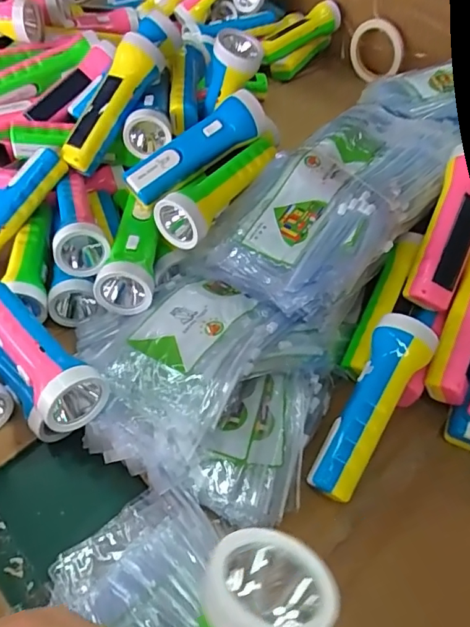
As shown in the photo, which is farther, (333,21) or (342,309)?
(333,21)

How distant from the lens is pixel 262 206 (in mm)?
498

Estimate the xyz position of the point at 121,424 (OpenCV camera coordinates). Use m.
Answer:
(-0.095, 0.092, 0.413)

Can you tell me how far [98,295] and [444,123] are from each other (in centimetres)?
40.6

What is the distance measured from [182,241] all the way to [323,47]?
0.590 m

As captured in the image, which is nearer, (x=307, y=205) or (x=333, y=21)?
(x=307, y=205)

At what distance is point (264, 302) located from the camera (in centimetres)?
46.4

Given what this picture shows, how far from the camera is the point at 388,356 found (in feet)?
1.361

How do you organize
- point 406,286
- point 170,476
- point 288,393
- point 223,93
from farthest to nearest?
1. point 223,93
2. point 406,286
3. point 288,393
4. point 170,476

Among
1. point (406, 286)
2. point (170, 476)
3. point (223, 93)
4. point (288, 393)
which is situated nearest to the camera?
point (170, 476)

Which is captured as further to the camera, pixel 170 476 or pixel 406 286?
pixel 406 286

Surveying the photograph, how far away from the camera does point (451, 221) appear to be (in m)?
0.468

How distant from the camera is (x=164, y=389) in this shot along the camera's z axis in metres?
0.407

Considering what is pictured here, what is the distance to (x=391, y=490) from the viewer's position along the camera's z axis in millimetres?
435

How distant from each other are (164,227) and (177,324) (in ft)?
0.322

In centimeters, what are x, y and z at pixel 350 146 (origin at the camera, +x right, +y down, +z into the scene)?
(12.2, -17.7, 52.5)

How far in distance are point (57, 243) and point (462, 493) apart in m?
0.440

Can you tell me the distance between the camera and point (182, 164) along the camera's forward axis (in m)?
0.523

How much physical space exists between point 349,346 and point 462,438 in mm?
128

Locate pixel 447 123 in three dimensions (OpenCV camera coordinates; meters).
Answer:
(0.228, -0.204, 0.533)

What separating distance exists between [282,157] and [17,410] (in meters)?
0.368

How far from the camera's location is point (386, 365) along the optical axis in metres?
0.413

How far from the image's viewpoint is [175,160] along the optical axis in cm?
51.9
